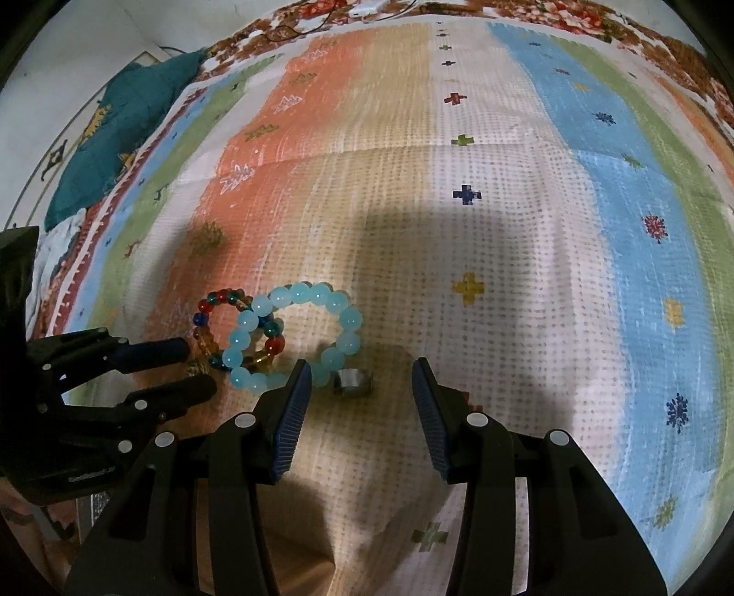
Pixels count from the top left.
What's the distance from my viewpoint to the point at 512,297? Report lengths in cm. Its depth is about 12.2 cm.
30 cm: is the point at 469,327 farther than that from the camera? no
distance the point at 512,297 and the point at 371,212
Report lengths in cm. Looks like 9.3 cm.
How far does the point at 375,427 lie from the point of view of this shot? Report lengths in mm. Close to 117 mm.
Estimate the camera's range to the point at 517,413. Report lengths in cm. I'd estimate 10.2 cm.
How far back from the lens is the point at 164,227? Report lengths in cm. It's about 22.8 cm away.
